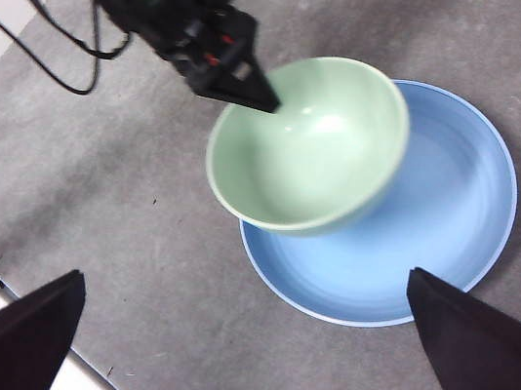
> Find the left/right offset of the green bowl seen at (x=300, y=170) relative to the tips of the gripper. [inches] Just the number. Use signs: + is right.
1.6
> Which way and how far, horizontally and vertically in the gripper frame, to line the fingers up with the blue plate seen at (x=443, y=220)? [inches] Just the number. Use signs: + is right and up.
5.5, -2.7
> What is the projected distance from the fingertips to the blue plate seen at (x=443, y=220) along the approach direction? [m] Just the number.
0.175
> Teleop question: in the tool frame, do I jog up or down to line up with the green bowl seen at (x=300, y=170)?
down
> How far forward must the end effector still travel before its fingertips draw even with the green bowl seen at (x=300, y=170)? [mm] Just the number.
212
